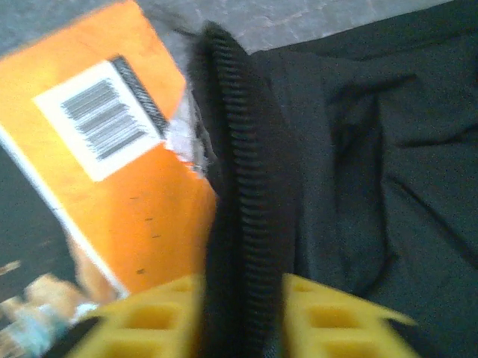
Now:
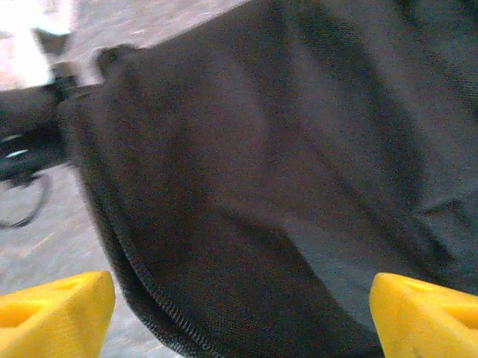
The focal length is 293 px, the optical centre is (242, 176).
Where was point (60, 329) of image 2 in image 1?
on the gripper
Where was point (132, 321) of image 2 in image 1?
out of view
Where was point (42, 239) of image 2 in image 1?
out of view
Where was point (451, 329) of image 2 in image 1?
on the gripper
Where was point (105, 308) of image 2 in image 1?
on the gripper
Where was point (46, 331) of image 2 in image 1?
on the gripper
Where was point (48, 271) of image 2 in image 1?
out of view
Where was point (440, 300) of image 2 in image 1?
on the gripper
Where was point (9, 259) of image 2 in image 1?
out of view
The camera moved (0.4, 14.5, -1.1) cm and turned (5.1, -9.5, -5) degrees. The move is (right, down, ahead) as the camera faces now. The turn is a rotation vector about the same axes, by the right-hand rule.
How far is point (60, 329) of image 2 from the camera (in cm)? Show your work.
Match in image 1: it moves with the camera, so can't triangulate
Estimated depth ≈ 6.8 cm
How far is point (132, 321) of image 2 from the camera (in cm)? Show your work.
Match in image 1: out of view, so can't triangulate
Estimated depth ≈ 32.3 cm
